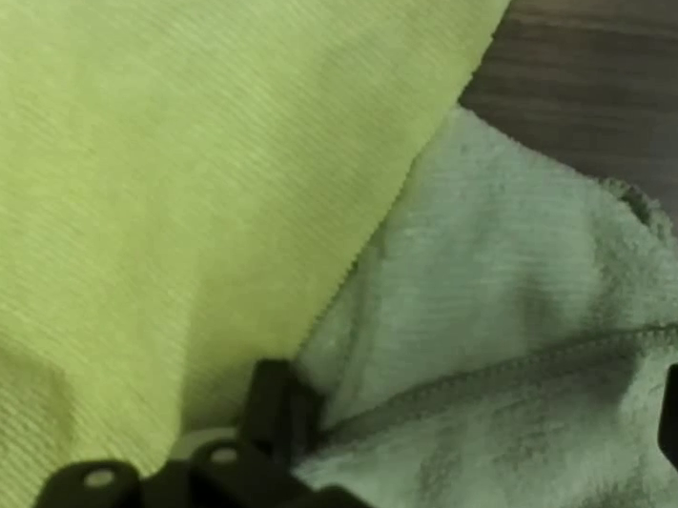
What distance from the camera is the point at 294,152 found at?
152 millimetres

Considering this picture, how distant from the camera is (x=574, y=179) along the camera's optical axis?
16.3 centimetres

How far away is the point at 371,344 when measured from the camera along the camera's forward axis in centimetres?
15.6

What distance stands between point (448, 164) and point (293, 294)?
1.78 inches

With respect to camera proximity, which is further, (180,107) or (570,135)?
(570,135)

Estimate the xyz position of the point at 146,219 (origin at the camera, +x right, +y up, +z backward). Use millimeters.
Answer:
(-42, 7, -154)

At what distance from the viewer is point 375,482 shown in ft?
0.504

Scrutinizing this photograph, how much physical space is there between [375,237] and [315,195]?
16 millimetres

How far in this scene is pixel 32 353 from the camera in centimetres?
15.8

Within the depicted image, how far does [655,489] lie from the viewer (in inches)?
6.65

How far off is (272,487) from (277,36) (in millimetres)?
94

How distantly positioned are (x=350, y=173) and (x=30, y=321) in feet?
0.259

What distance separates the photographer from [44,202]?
15.4cm

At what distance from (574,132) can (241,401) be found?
4.04 inches

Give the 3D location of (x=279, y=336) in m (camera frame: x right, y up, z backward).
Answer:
(-0.013, -0.019, -0.155)

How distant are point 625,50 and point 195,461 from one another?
5.42 inches

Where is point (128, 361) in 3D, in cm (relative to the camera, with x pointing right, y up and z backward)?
(-4.8, -2.5, -15.8)

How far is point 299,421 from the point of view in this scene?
15.6 centimetres

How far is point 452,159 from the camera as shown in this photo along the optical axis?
0.157 meters
